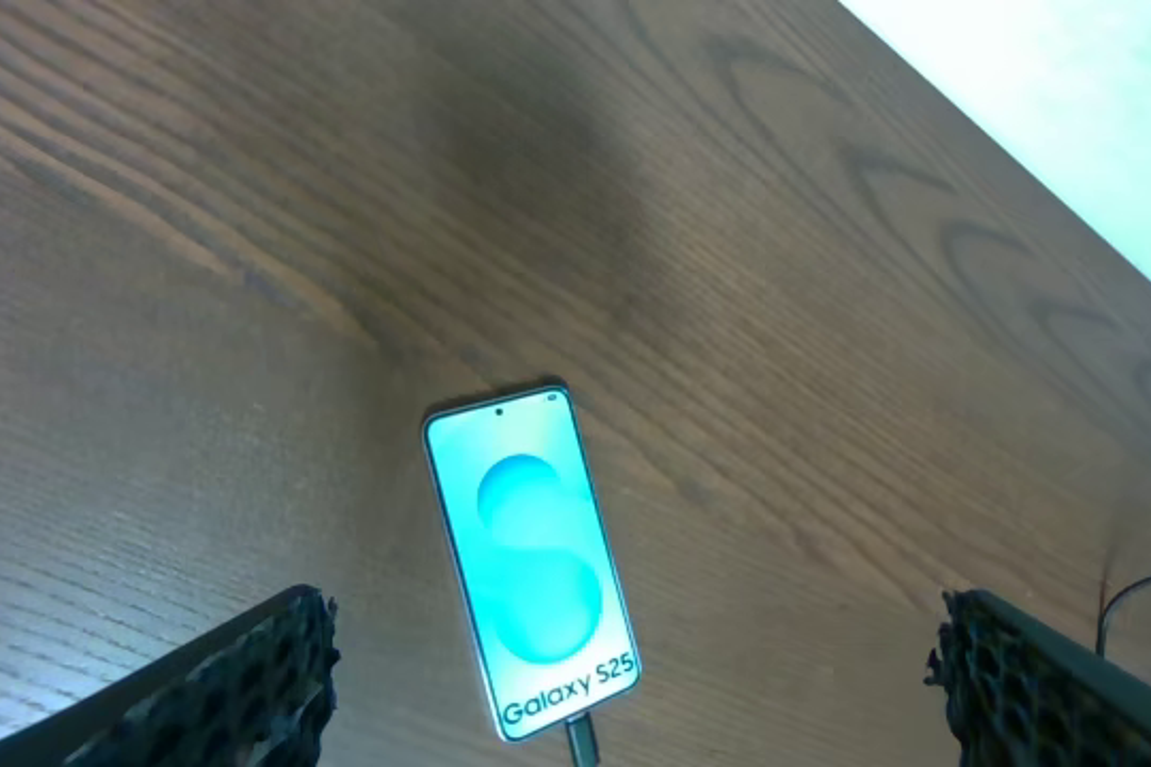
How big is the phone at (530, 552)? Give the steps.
Real size ≈ 14.6 cm
Edge pixels: (490, 399), (573, 714)
Apparent size = sqrt((573 - 490)^2 + (714 - 399)^2) = 326 px
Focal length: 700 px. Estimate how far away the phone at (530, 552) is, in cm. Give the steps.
Distance from the camera = focal length * real size / apparent size = 700 * 14.6 / 326 = 31.3 cm
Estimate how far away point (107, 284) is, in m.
0.258
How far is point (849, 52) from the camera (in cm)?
46.1
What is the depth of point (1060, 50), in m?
0.446
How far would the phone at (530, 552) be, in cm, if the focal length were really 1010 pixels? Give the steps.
Distance from the camera = focal length * real size / apparent size = 1010 * 14.6 / 326 = 45.2 cm
